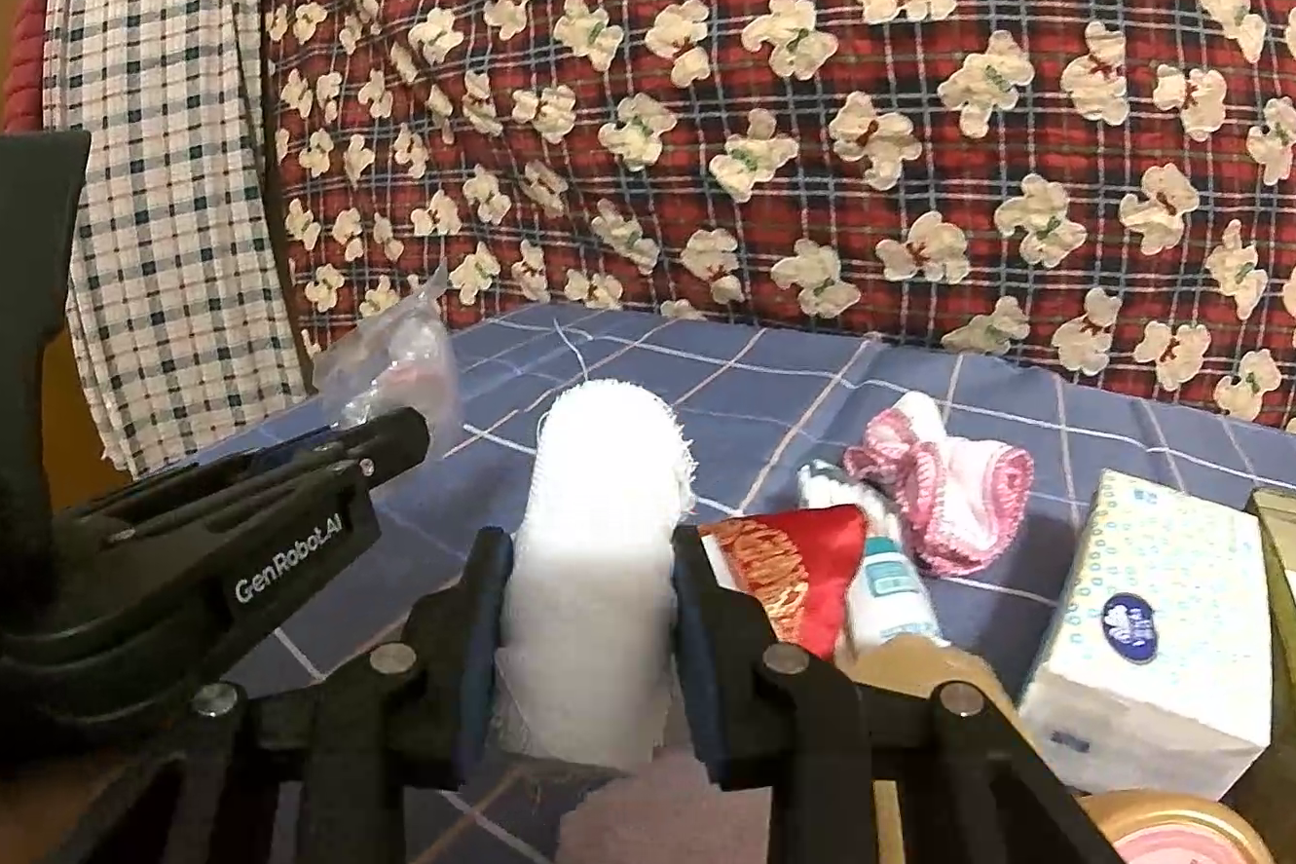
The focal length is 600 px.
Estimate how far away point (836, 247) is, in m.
0.444
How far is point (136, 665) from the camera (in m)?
0.062
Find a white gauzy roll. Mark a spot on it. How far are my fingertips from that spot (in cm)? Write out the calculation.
Where the fingertips would meet: at (587, 554), depth ≈ 12.9 cm
White gauzy roll: at (583, 661), depth ≈ 8.9 cm
Ahead = object depth - fingertip depth = 8.9 - 12.9 = -4.0 cm
Right of the fingertips ≈ -0.1 cm
Down from the fingertips ≈ 0.7 cm
Total distance = √(ahead² + right² + down²) = √((-4.0)² + (-0.1)² + 0.7²) = 4.1 cm
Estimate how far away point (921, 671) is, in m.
0.116
